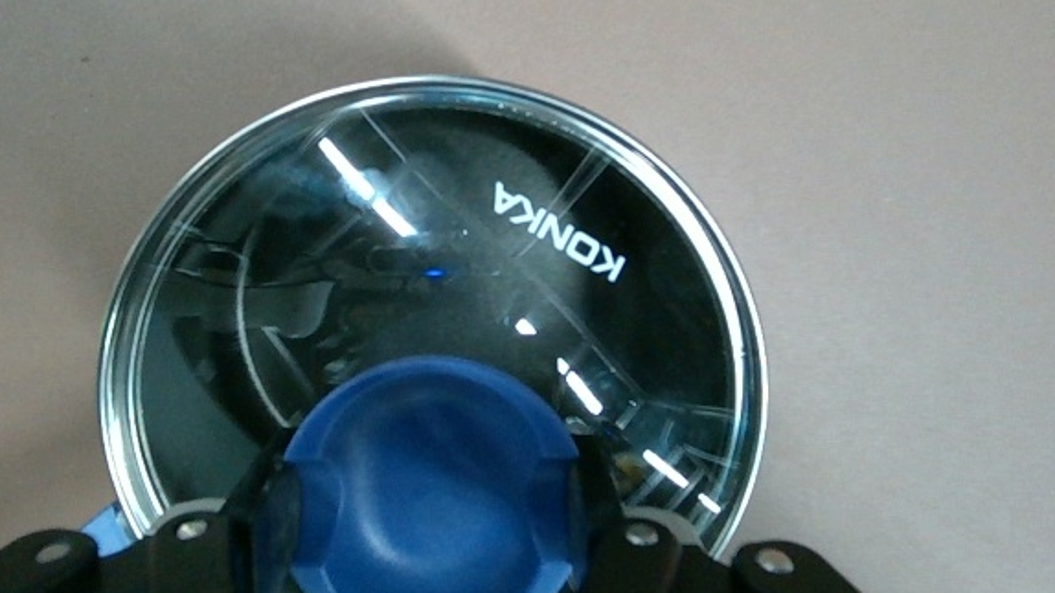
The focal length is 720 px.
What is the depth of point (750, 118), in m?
0.260
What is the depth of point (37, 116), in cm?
24.9
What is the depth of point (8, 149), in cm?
25.1
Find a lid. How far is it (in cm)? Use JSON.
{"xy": [399, 217], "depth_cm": 20.2}
